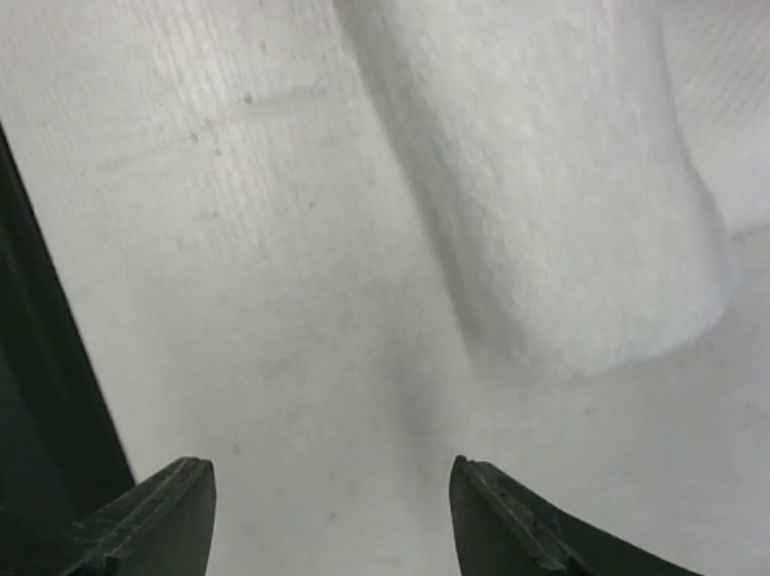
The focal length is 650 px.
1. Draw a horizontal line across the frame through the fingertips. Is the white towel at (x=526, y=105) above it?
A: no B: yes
B
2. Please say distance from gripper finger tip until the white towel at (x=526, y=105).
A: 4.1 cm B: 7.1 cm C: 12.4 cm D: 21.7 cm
C
